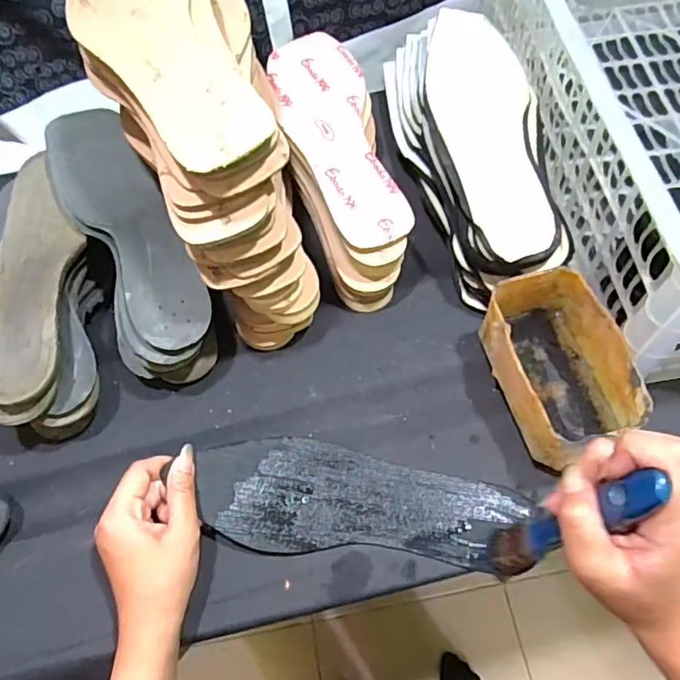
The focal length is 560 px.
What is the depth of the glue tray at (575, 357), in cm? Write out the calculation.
Edge pixels: (500, 281), (579, 453)
Actual size across the view ≈ 13.6 cm
Size in pixels = sqrt((579 - 500)^2 + (453 - 281)^2) = 189 px
Depth = focal length * actual size / size in pixels = 560 * 13.6 / 189 = 40.3 cm
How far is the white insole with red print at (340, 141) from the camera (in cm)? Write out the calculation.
Edge pixels: (299, 38), (376, 250)
Actual size across the view ≈ 19.3 cm
Size in pixels = sqrt((376 - 299)^2 + (250 - 38)^2) = 226 px
Depth = focal length * actual size / size in pixels = 560 * 19.3 / 226 = 47.8 cm
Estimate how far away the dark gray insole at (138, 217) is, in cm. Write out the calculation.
Edge pixels: (62, 115), (194, 345)
Actual size across the view ≈ 21.0 cm
Size in pixels = sqrt((194 - 62)^2 + (345 - 115)^2) = 265 px
Depth = focal length * actual size / size in pixels = 560 * 21.0 / 265 = 44.4 cm
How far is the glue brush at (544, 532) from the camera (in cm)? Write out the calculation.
Edge pixels: (489, 558), (672, 484)
Actual size across the view ≈ 10.6 cm
Size in pixels = sqrt((672 - 489)^2 + (558 - 484)^2) = 197 px
Depth = focal length * actual size / size in pixels = 560 * 10.6 / 197 = 30.1 cm
